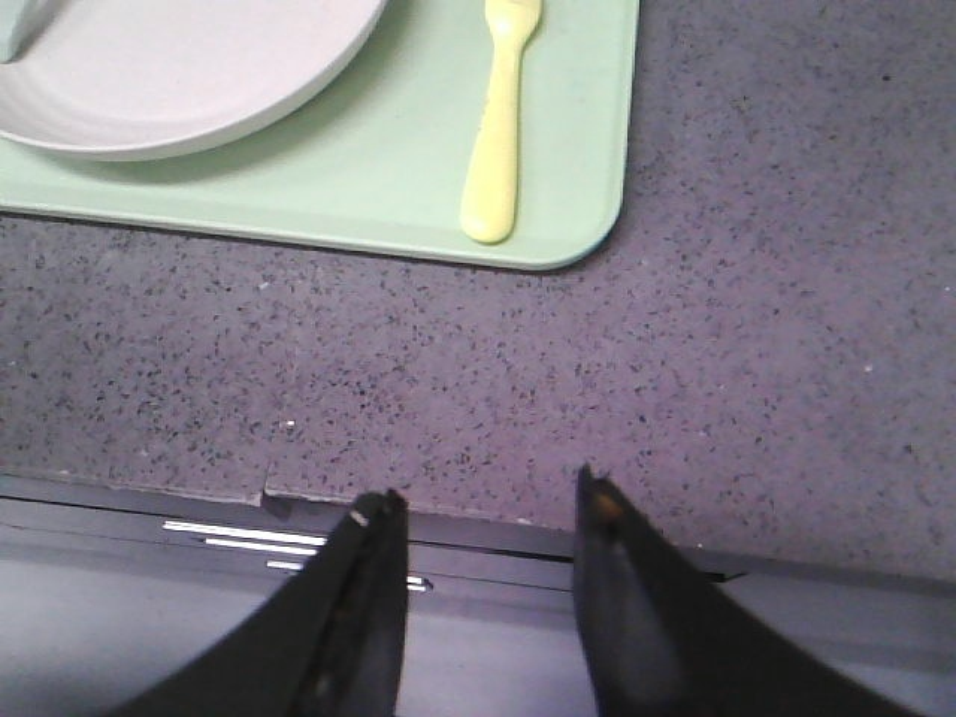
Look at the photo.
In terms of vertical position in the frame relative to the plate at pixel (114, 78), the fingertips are further down.
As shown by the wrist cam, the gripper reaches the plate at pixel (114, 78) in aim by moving up.
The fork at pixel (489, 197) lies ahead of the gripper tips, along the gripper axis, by 208 mm.
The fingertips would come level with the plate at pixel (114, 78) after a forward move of 267 mm.
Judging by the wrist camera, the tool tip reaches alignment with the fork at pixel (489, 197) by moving up.
